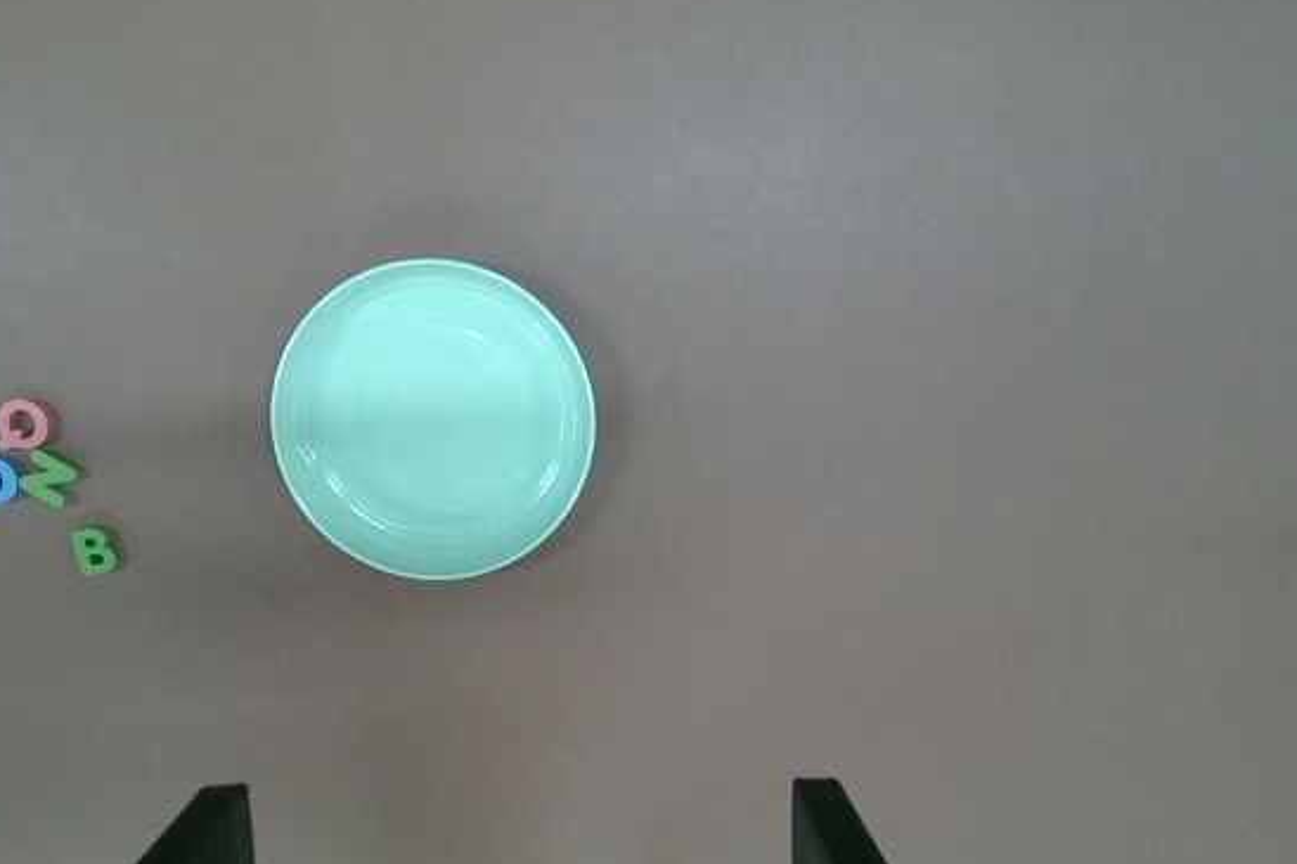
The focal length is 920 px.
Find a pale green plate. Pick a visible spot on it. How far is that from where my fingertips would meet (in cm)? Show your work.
Where the fingertips would meet: at (522, 796), depth ≈ 16.4 cm
Pale green plate: at (431, 415), depth ≈ 58.0 cm
Ahead = object depth - fingertip depth = 58.0 - 16.4 = 41.6 cm
Right of the fingertips ≈ -8.4 cm
Down from the fingertips ≈ -9.0 cm
Distance = sqrt(ahead^2 + right^2 + down^2) = sqrt(41.6^2 + (-8.4)^2 + (-9.0)^2) = 43.4 cm
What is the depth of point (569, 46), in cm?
53.9
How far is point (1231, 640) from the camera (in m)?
0.604
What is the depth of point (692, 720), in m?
0.621
